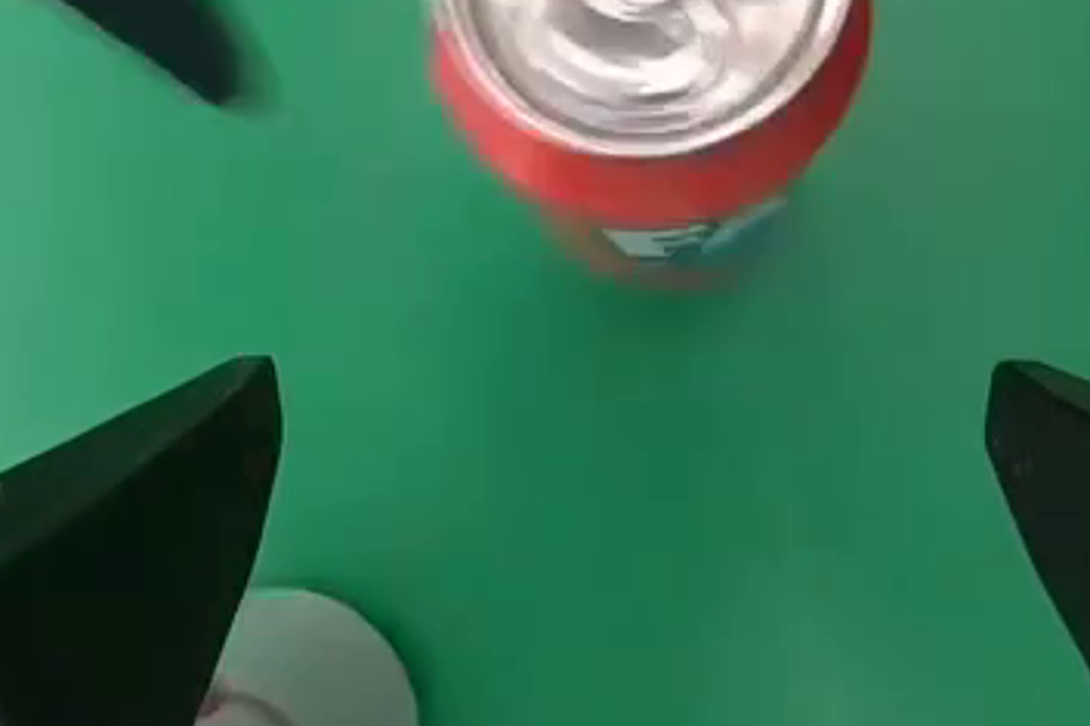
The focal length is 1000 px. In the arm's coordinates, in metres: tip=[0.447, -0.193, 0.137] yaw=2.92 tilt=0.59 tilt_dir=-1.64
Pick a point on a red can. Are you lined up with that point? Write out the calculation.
Red can: at (649, 7)
Spot straight below the gripper: (651, 433)
Gap right in the image ≈ 0.001 m
Gap up in the image ≈ 0.048 m
Image right, in the arm's axes = (cos(yaw), sin(yaw)) = (cos(2.92), sin(2.92)) = (-0.976, 0.220)
Image up, in the arm's axes = (-sin(yaw), cos(yaw)) = (-0.220, -0.976)
Move = gap right * image right + gap up * image up = 0.001 * (-0.976, 0.220) + 0.048 * (-0.220, -0.976) = (-0.012, -0.047) m
New position = tip + move = (0.447, -0.193) + (-0.012, -0.047) = (0.435, -0.240) m
Length of the move = sqrt((-0.012)^2 + (-0.047)^2) = 0.049 m
Lined up (within 0.02 m)? 0.049 >= 0.02, so no
